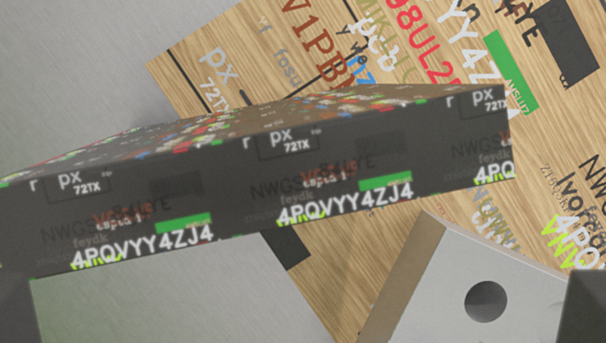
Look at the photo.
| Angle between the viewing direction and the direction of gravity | 10° |
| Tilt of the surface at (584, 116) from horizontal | 0° |
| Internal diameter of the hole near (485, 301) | 31 mm |
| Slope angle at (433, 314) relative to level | 0° |
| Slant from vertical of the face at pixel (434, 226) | 0° |
